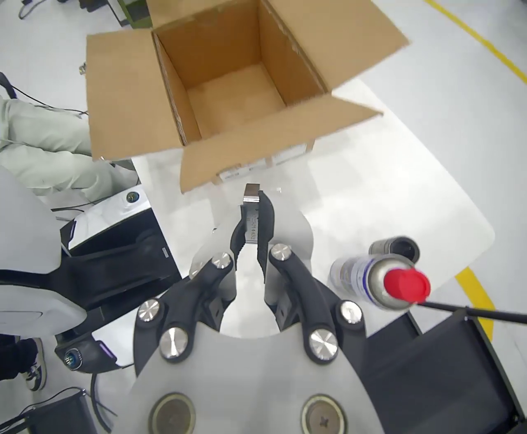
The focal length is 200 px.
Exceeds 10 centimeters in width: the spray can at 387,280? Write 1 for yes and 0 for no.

0

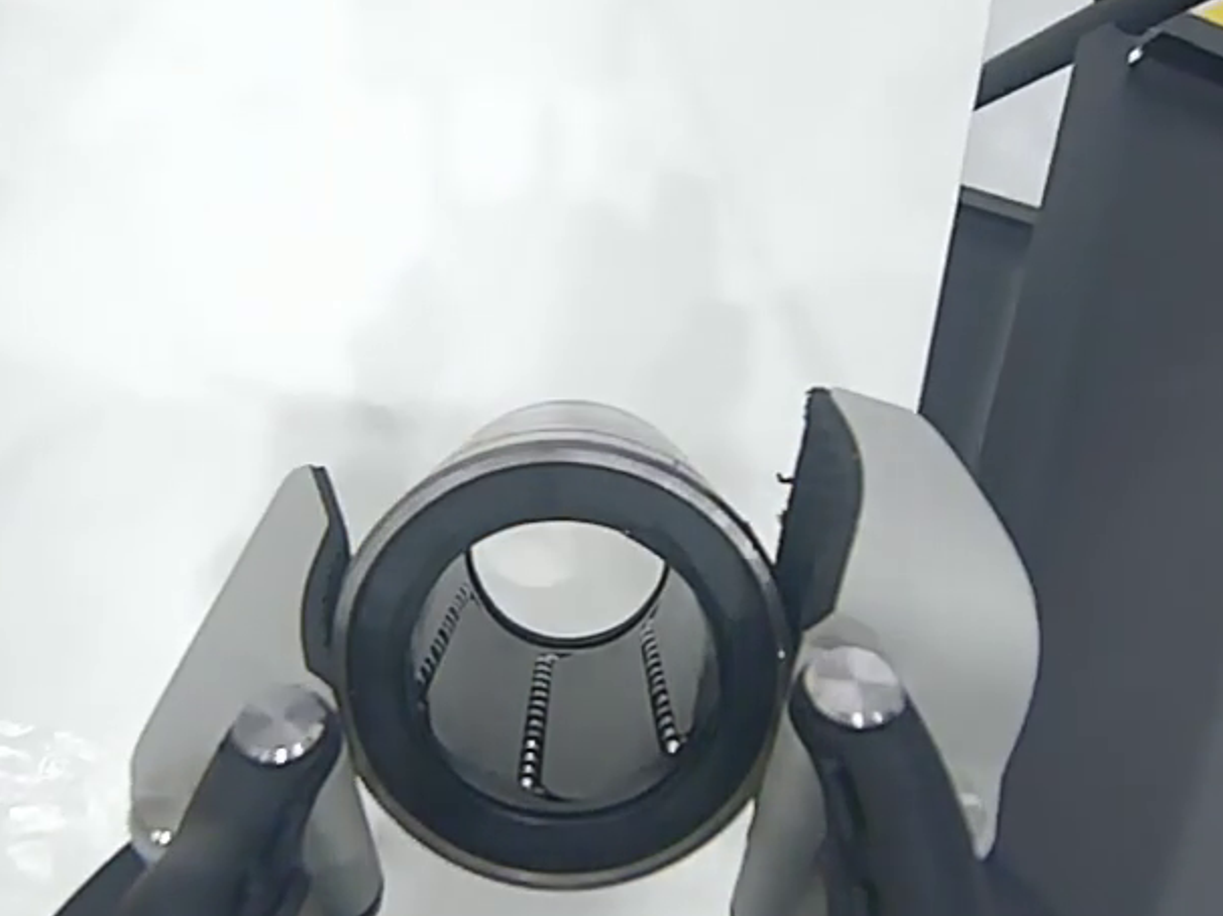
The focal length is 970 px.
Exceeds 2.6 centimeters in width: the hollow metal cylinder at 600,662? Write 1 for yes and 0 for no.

1

